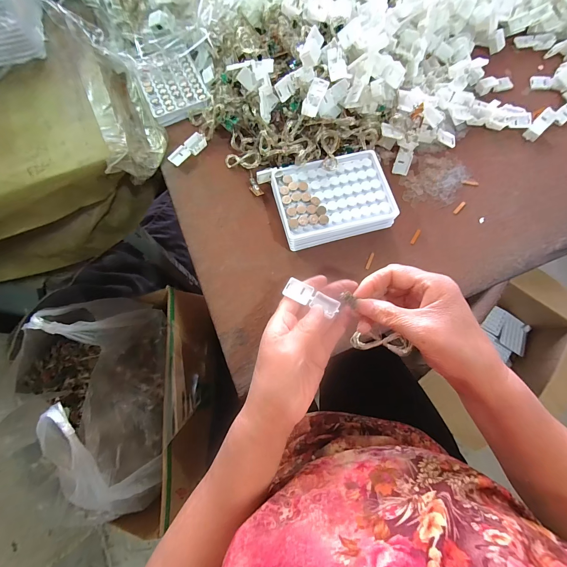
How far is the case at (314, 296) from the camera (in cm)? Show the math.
Endpoints: (285, 285), (339, 311)
True size ≈ 5.9 cm
Size in pixels = √((339 - 285)² + (311 - 285)²) = 60 px
Focal length ≈ 280 px
Depth = focal length × true size / size in pixels = 280 × 5.9 / 60 = 27.5 cm
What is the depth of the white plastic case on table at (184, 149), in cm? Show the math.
Endpoints: (172, 164), (204, 135)
True size ≈ 6.0 cm
Size in pixels = √((204 - 172)² + (164 - 135)²) = 43 px
Depth = focal length × true size / size in pixels = 280 × 6.0 / 43 = 39.1 cm
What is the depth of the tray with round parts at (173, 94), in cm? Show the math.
Endpoints: (149, 56), (177, 122)
True size ≈ 10.6 cm
Size in pixels = √((177 - 149)² + (122 - 56)²) = 72 px
Depth = focal length × true size / size in pixels = 280 × 10.6 / 72 = 41.2 cm
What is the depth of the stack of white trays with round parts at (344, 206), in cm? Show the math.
Endpoints: (278, 214), (389, 185)
True size ≈ 13.7 cm
Size in pixels = √((389 - 278)² + (214 - 185)²) = 115 px
Depth = focal length × true size / size in pixels = 280 × 13.7 / 115 = 33.4 cm
